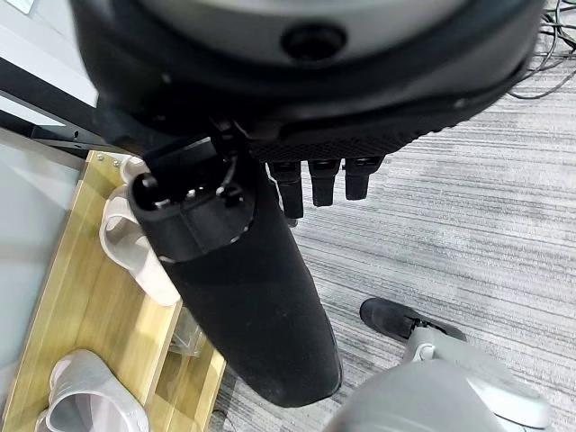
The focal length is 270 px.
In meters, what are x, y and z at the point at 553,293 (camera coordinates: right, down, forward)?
(0.475, 0.124, 0.481)

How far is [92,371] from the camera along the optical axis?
1.446 feet

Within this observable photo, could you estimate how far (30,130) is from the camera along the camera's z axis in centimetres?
40.1

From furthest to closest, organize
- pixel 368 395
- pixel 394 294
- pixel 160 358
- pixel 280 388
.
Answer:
pixel 394 294, pixel 160 358, pixel 368 395, pixel 280 388

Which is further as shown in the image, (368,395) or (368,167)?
(368,395)

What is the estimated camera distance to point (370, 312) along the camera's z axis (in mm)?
568

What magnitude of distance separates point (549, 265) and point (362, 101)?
650 millimetres

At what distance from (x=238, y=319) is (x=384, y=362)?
58.2 centimetres

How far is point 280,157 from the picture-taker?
6.9 cm

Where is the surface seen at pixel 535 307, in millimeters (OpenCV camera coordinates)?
(447, 150, 487)

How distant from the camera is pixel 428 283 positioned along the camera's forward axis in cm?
55.4

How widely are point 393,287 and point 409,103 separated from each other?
0.586 m

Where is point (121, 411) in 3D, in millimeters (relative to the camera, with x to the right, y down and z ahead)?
(-241, 272, 394)

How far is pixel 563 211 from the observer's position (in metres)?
0.498

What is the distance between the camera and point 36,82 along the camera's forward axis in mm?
267

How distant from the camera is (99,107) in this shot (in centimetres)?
5.5

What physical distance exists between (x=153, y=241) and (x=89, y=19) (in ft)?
0.136

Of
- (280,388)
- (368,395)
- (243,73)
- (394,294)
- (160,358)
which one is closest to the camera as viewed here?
(243,73)

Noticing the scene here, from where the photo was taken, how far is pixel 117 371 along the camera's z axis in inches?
17.61

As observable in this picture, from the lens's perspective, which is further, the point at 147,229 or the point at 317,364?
the point at 317,364

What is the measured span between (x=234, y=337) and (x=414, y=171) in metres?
0.626

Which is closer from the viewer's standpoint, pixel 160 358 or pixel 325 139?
pixel 325 139

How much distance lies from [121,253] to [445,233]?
23.88 inches
